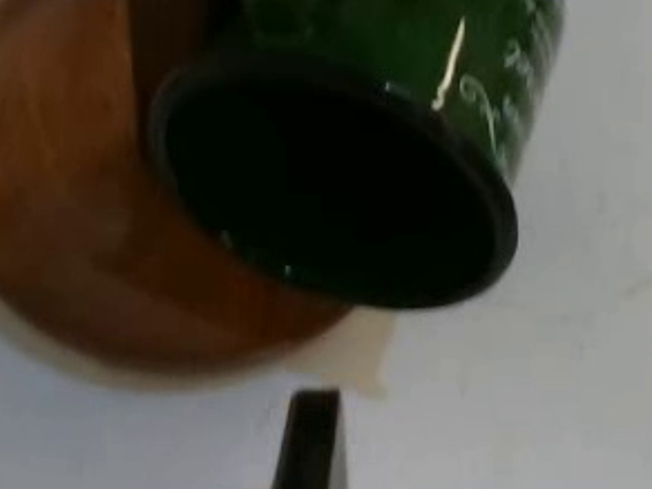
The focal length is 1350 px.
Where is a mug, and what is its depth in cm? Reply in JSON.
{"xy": [344, 132], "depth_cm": 32.9}
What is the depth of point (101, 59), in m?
0.42
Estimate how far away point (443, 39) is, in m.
0.30
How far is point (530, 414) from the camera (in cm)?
39.7
